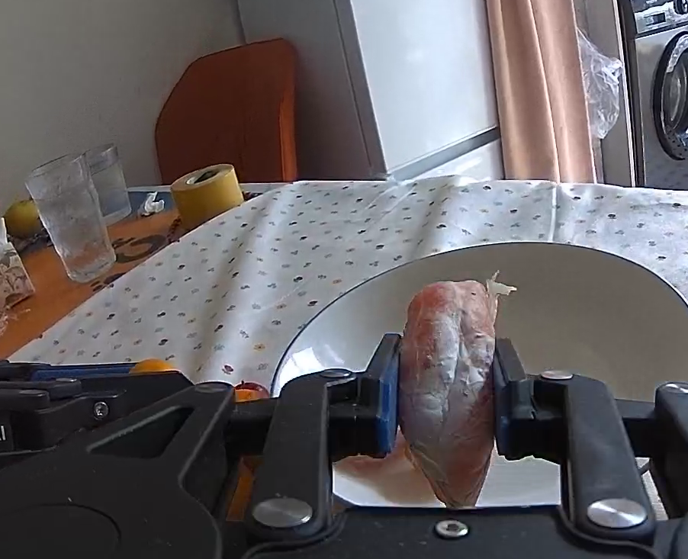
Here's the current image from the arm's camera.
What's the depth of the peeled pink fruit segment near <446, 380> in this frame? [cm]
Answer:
Approximately 11.5 centimeters.
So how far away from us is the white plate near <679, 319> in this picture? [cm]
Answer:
The depth is 23.4 centimeters.
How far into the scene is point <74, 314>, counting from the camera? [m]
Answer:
0.480 meters, roughly.
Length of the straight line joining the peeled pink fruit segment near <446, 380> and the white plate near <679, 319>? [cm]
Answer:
Around 18.0 centimeters, point to point.
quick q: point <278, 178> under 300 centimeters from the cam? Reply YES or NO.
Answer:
YES.
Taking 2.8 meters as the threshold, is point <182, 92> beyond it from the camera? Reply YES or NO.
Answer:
NO.
